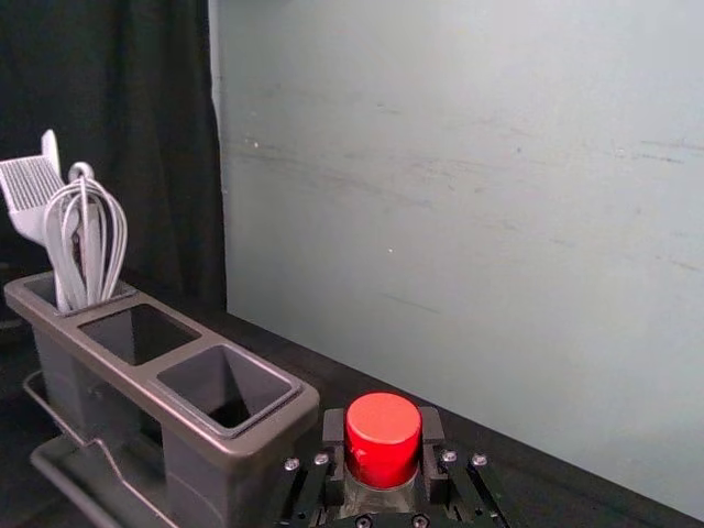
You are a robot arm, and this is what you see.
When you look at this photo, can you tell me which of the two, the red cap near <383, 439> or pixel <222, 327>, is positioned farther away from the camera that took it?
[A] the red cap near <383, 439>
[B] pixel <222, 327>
[B]
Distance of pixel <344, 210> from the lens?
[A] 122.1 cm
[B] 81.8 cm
[B]
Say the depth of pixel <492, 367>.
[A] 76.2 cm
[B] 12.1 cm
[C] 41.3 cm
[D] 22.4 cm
[A]
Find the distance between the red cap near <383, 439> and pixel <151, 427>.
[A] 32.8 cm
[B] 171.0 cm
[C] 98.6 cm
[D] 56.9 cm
[A]
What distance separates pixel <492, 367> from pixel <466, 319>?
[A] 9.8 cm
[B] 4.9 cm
[A]
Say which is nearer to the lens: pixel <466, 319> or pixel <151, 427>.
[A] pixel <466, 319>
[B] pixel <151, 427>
[B]
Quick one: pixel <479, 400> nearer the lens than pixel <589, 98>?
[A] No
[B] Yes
[A]
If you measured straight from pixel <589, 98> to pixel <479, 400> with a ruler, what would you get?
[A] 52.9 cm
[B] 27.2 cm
[A]
